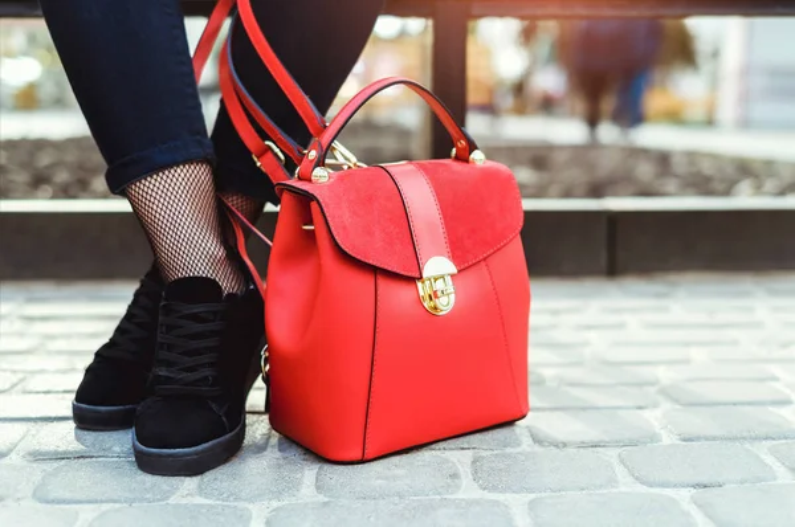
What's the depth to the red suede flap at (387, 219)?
It's about 1159 millimeters away.
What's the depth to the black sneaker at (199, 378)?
It's about 1185 millimeters away.
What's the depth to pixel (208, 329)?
It's about 1195 millimeters away.
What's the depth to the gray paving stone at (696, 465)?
It's about 1189 millimeters away.
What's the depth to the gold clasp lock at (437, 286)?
It's about 1170 millimeters away.
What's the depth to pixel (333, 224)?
It's about 1120 millimeters away.
